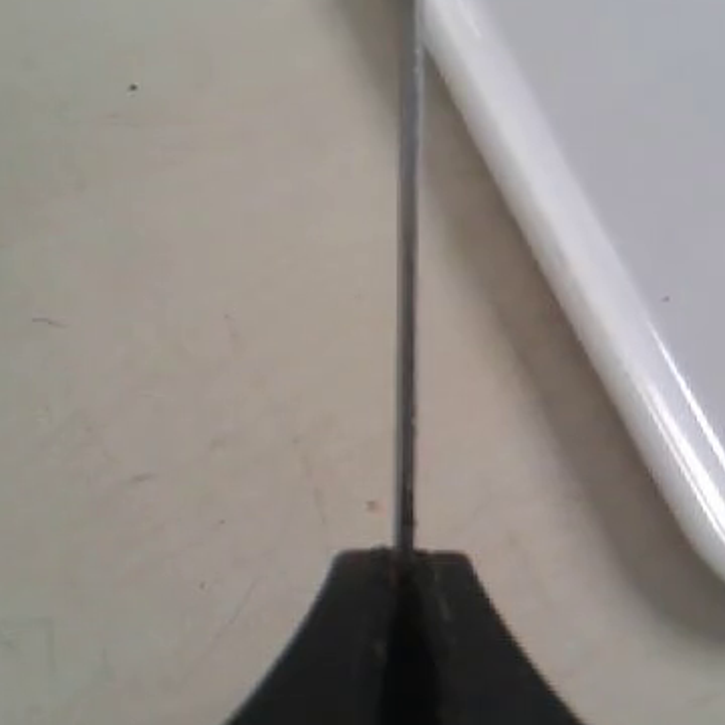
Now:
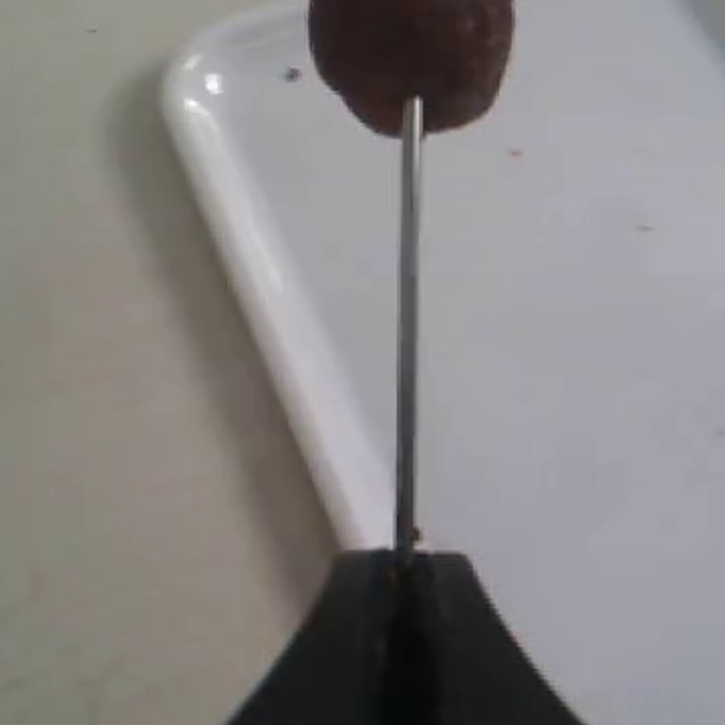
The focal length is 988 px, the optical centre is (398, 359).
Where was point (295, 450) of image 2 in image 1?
[499, 197]
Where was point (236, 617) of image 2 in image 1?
[447, 372]
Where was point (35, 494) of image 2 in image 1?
[224, 248]
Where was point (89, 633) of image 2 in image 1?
[294, 389]
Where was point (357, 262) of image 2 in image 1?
out of view
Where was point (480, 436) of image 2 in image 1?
[711, 174]
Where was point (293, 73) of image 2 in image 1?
out of view
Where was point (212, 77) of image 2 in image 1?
out of view
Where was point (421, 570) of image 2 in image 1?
on the gripper
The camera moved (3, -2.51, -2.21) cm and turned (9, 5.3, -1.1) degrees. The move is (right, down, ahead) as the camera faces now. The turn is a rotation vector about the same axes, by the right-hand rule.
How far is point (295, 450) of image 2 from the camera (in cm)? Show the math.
Same point in image 1: (499, 197)
Lens distortion: small
With the camera's turn undone = (499, 197) rotated by (-9, -5.3, 1.1) degrees = (408, 355)
Disparity in x = 408 − 295 = 113 px
Pixels from centre = 408 − 398 = 10 px
Depth = (focal length × move right − pixels from centre × move ahead) / disparity = (988 × 3 − 10 × (-2.21)) / 113 = (2964 − (-22.1)) / 113 = 2986.1 / 113 = 26.4 cm
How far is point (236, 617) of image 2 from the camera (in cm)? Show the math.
Same point in image 1: (447, 372)
Lens distortion: small
With the camera's turn undone = (447, 372) rotated by (-9, -5.3, 1.1) degrees = (354, 529)
Disparity in x = 354 − 236 = 118 px
Pixels from centre = 354 − 398 = -44 px
Depth = (focal length × move right − pixels from centre × move ahead) / disparity = (988 × 3 − (-44) × (-2.21)) / 118 = (2964 − 97.24) / 118 = 2866.76 / 118 = 24.3 cm
